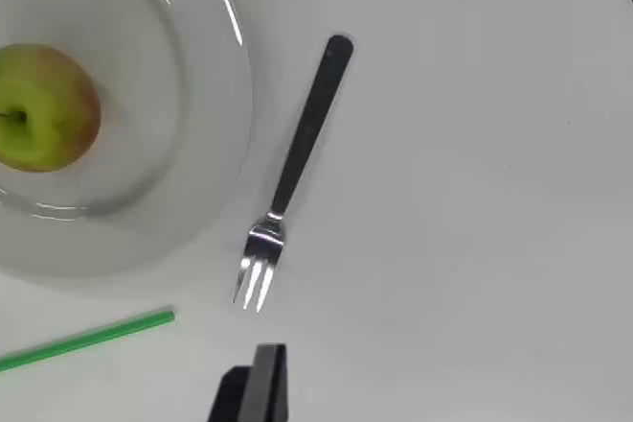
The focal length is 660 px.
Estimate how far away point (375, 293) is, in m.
0.48
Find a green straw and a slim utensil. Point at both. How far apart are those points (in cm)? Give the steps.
Green straw: pixel (145, 322), depth ≈ 48.7 cm
Slim utensil: pixel (268, 236), depth ≈ 45.0 cm
Offset in the image plane ≈ 11.3 cm
Depth offset = 48.7 - 45.0 = 3.7 cm
Straight-line distance = √(offset in the image plane² + depth offset²) = √(11.3² + 3.7²) = 11.9 cm
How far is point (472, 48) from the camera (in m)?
0.40
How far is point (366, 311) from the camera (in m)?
0.48
